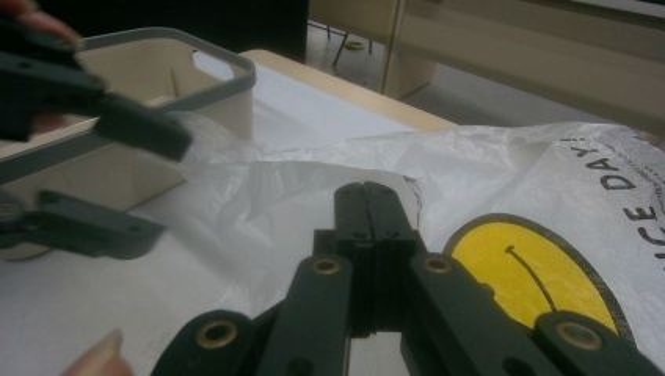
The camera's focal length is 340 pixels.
point (x=372, y=317) depth (from camera) (cm):
7.9
tub pixel:
(x=188, y=77)
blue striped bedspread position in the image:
Not visible
